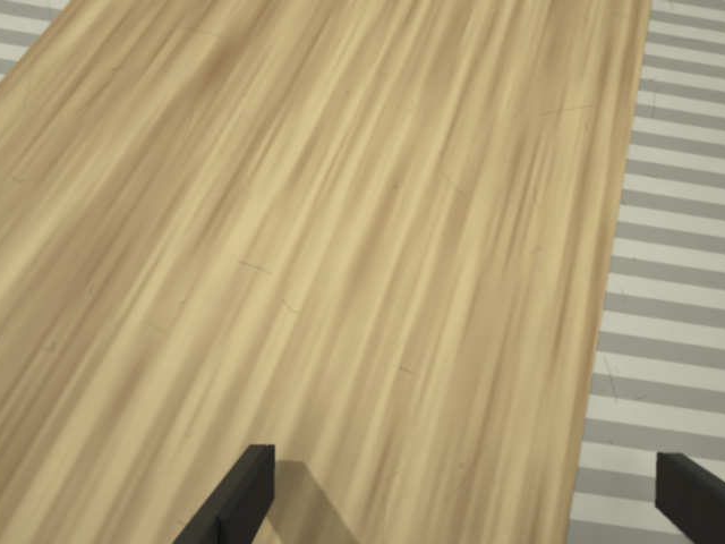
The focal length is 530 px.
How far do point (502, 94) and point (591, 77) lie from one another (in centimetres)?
4.0

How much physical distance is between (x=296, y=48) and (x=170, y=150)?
65 millimetres

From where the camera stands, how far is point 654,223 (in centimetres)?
18.4

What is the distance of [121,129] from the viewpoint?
191 millimetres

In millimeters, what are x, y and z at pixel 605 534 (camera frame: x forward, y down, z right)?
(143, 73, 68)

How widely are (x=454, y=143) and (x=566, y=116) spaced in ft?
0.158

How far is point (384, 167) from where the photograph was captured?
0.189 m

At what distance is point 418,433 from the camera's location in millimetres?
152

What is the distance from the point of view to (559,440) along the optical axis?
152 mm

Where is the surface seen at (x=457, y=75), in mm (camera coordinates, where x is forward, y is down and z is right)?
(208, -79, 38)

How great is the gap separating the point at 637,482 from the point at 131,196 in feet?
0.595

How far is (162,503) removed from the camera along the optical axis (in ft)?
0.468

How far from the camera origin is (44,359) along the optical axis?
0.516 feet

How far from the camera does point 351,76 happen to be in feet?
0.675

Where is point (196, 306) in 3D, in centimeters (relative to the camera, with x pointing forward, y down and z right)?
(16.5, 1.1, -5.1)

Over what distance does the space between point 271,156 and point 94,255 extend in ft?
0.215

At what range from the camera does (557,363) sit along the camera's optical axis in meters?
0.162

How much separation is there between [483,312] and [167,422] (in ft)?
0.326
